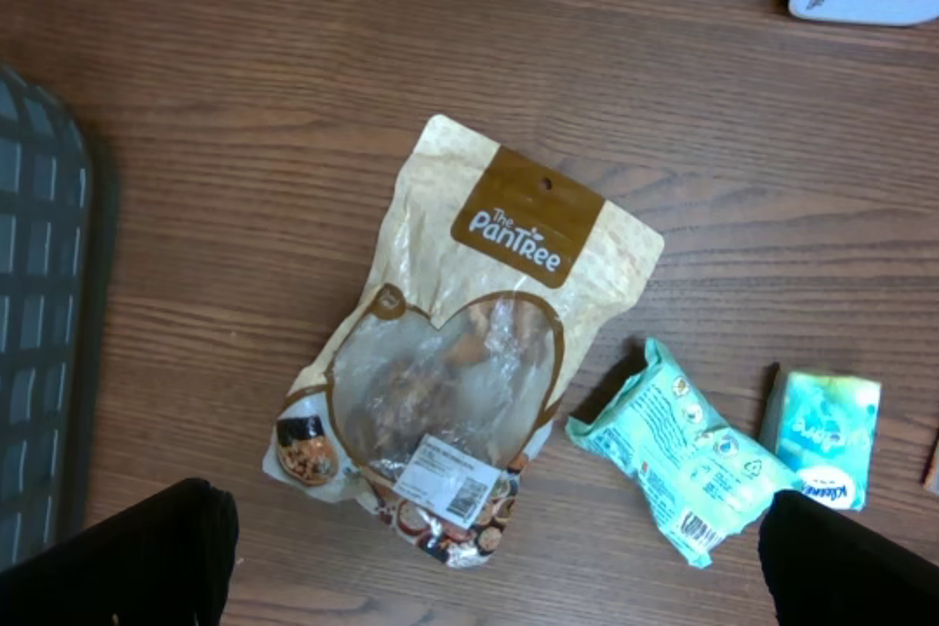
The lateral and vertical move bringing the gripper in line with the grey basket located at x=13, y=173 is 8.4 inches left and 0.7 inches up.
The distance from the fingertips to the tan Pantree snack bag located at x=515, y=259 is 8.7 inches.
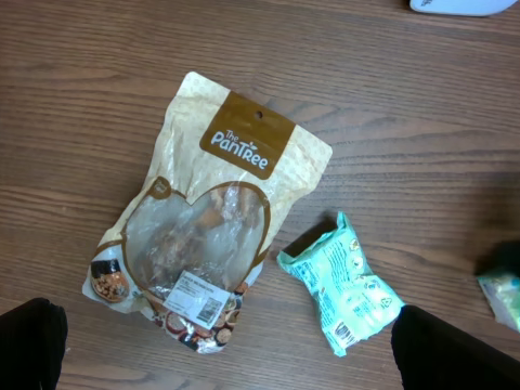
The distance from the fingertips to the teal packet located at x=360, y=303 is 10.0 inches.
